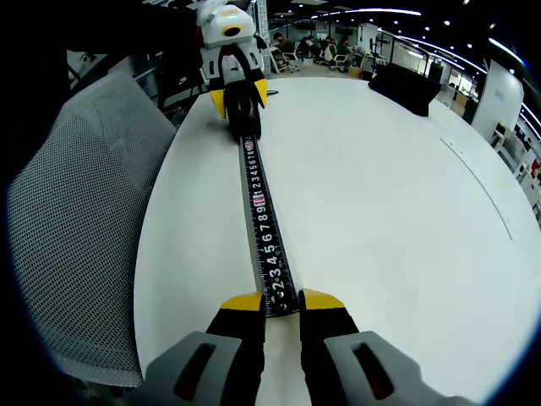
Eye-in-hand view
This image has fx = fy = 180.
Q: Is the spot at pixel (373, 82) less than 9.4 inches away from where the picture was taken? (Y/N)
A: N
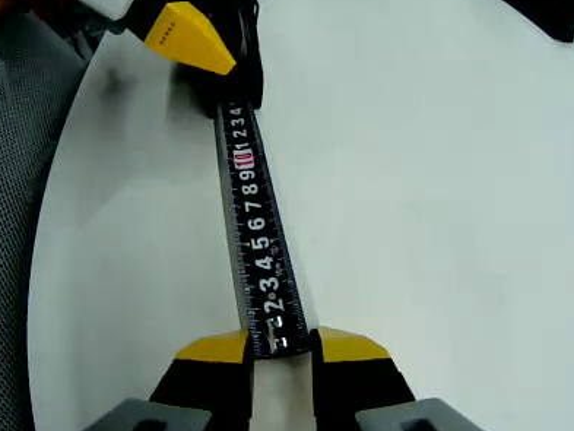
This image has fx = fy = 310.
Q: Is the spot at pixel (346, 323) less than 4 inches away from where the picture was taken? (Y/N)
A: N
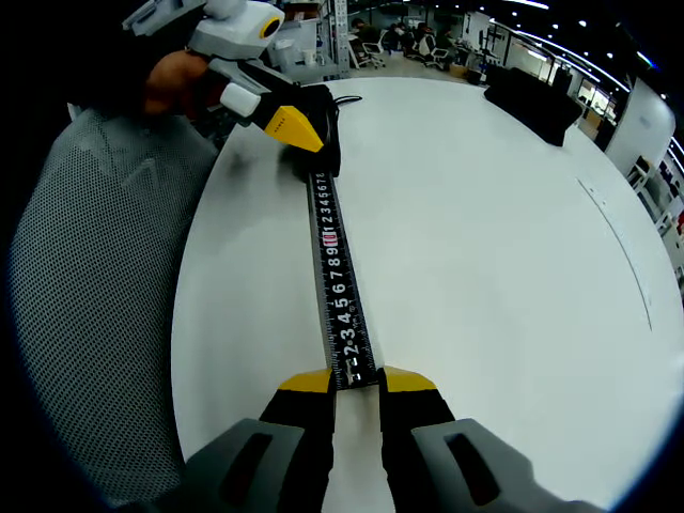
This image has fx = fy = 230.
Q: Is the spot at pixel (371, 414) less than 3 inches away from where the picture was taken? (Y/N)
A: N
